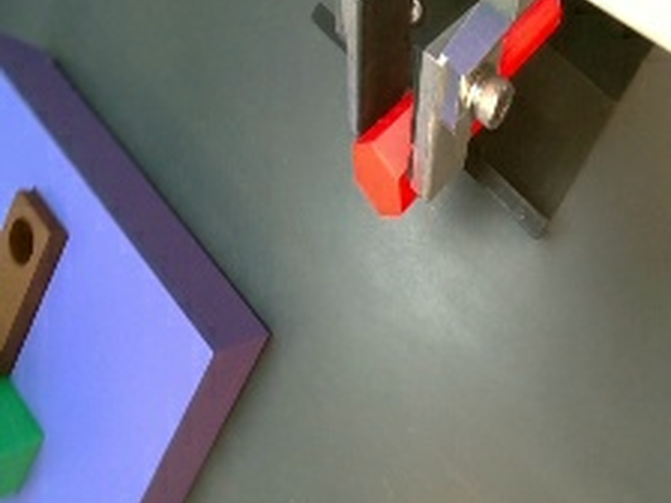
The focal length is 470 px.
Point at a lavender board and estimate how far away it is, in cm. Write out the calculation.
Location: (133, 363)
Endpoints: (34, 326), (262, 326)
Span in pixels = 262 − 34 = 228 px
Real span ≈ 12.3 cm
Distance = focal length × real span / span in pixels = 470 × 12.3 / 228 = 25.4 cm
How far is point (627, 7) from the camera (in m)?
0.066
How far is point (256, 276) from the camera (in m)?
0.271
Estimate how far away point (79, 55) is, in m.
0.318
